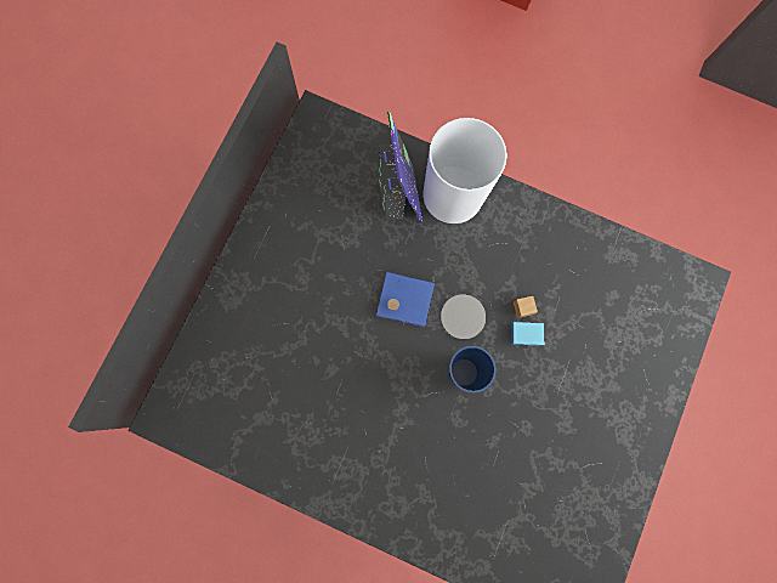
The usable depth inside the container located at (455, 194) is 19.0 cm.
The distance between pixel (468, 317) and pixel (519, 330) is 9.8 cm.
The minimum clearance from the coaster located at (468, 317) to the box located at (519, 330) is 5.0 cm.
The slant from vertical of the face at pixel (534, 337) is 89°.
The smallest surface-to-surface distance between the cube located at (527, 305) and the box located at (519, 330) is 1.1 cm.
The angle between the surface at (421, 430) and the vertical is 90°.
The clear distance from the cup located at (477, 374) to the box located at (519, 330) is 7.6 cm.
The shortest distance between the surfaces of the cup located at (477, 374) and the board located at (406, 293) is 8.3 cm.
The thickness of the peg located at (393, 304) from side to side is 2.2 cm.
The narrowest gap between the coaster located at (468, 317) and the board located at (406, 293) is 2.6 cm.
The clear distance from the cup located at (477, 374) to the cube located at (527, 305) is 11.7 cm.
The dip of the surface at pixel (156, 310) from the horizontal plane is 90°.
